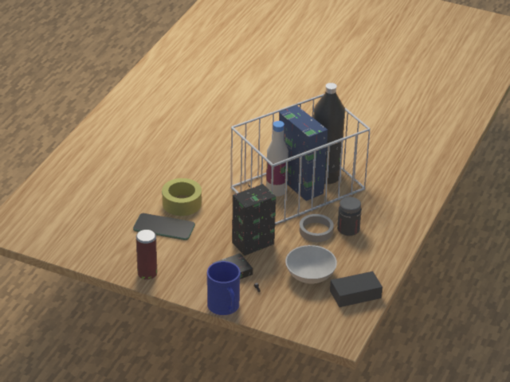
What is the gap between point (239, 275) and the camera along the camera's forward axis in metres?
3.63

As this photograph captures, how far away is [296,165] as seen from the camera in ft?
13.22

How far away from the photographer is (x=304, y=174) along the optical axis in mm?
4010

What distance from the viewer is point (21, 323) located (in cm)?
451.4

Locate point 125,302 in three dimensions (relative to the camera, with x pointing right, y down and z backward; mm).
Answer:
(-417, 358, -4602)

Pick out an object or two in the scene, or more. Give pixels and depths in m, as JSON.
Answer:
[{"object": "can", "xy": [147, 255], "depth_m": 3.718}, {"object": "mug", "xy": [223, 288], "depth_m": 3.615}]

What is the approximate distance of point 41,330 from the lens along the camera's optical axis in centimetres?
449.0

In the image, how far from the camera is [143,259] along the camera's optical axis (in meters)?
3.73

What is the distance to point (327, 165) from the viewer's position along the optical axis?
12.962 feet

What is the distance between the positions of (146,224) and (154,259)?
0.738ft

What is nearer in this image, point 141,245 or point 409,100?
point 141,245

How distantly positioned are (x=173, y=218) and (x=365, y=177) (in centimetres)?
56.3

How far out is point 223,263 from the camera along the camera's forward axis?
12.042ft

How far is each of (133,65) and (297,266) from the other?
2103 millimetres

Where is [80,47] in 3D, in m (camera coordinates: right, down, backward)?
(-0.711, -0.585, -5.806)

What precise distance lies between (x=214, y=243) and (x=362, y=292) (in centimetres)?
45.4

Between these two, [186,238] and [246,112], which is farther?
[246,112]

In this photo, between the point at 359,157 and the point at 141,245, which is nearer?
the point at 141,245
